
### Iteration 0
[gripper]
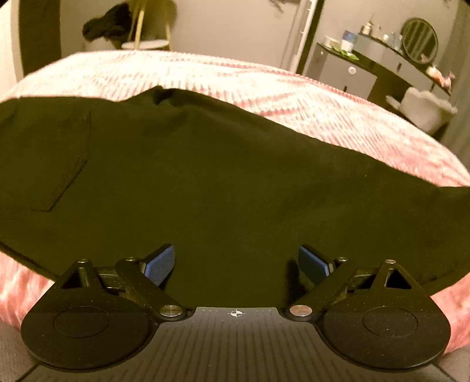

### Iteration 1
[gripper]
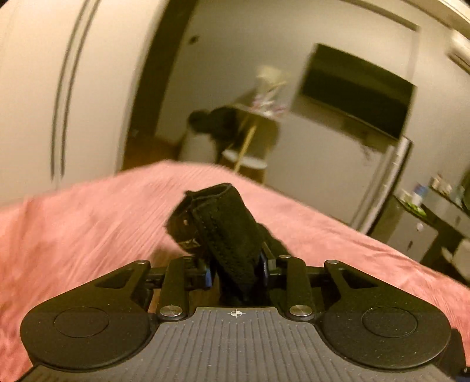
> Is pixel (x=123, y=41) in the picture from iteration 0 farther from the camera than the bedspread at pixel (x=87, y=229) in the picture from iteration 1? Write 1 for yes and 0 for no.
1
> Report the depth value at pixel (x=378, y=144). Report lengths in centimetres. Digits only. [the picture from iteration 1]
148.1
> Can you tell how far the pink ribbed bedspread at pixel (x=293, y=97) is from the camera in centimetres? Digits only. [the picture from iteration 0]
39.1
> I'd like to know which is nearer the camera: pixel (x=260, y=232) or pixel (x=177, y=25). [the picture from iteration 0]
pixel (x=260, y=232)
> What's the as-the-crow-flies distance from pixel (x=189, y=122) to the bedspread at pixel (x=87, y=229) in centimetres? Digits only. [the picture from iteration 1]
159.4
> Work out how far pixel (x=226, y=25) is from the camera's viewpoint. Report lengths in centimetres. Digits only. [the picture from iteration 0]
127.7
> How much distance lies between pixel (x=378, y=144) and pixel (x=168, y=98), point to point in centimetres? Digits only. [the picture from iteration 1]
200.1
